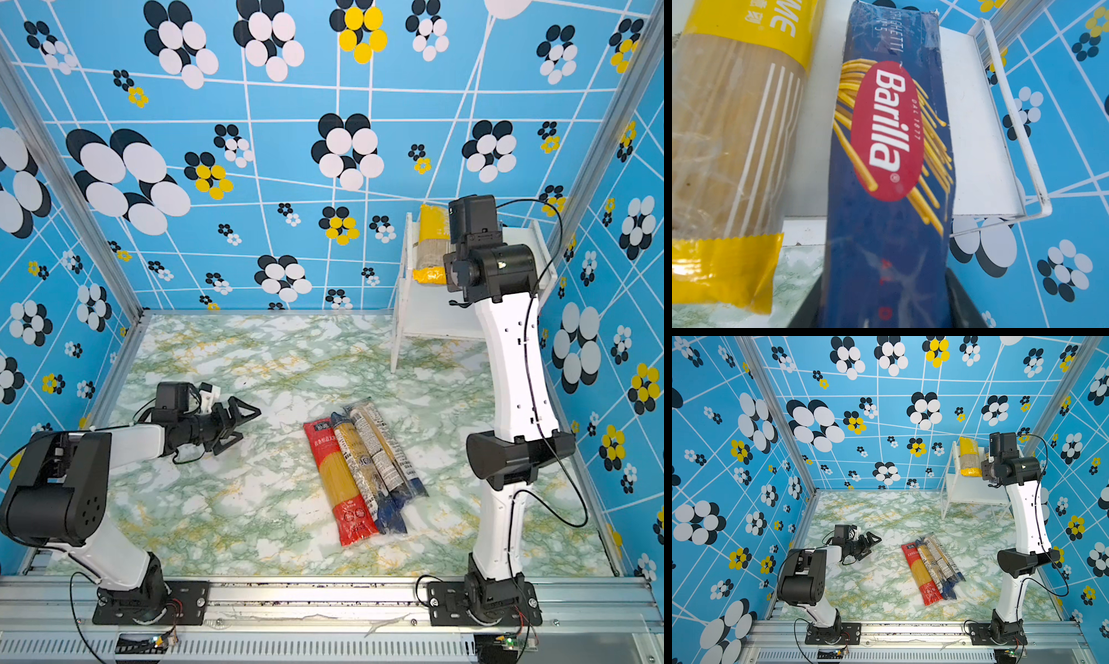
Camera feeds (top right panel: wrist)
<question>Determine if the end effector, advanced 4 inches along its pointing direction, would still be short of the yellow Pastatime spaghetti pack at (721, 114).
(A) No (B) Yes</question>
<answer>(A) No</answer>
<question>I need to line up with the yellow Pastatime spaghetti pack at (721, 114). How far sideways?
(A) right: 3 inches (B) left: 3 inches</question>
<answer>(B) left: 3 inches</answer>
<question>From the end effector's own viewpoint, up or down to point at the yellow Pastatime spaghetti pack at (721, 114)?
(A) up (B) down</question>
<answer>(A) up</answer>
